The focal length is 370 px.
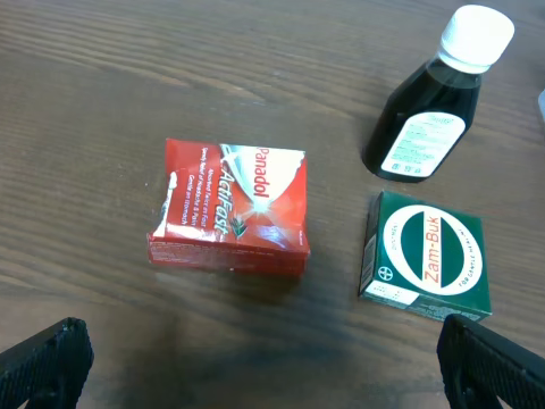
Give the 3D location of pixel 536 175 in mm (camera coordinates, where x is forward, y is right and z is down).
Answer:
(289, 202, -22)

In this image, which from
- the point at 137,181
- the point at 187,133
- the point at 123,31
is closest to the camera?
the point at 137,181

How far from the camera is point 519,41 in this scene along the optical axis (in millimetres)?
402

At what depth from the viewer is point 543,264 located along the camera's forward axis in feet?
0.800

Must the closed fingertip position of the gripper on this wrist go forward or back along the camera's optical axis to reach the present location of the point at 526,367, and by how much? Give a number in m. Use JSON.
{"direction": "back", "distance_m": 0.027}

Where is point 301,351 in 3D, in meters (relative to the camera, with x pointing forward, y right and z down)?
(0.192, 0.015, 0.076)

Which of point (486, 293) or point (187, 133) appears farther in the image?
point (187, 133)

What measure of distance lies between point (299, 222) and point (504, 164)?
192 millimetres

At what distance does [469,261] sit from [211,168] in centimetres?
15.1

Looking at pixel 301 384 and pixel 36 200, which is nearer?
pixel 301 384

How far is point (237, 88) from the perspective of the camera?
0.300 metres

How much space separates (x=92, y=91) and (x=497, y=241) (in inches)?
12.21

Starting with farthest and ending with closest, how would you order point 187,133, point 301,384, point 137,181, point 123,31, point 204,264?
1. point 123,31
2. point 187,133
3. point 137,181
4. point 204,264
5. point 301,384

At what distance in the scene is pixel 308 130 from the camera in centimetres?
28.4

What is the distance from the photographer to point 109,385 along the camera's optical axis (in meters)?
0.171

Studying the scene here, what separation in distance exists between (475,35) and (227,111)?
0.167m

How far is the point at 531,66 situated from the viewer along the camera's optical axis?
376mm

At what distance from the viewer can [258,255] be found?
0.195 metres

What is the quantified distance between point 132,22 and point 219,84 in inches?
4.59

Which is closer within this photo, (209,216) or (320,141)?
(209,216)

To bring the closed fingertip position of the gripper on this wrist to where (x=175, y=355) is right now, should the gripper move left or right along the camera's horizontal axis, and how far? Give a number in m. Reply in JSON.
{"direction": "left", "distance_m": 0.044}

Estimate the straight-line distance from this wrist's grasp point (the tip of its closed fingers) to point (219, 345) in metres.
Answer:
0.103

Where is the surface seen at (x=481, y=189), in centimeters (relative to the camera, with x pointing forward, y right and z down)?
(27.4, 15.2, -1.1)

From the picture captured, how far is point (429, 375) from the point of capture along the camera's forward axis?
7.65 inches

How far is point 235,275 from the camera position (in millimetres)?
210

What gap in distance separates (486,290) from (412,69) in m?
0.226

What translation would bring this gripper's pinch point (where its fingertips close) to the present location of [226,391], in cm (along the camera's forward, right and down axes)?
(8.2, -1.7, 5.7)
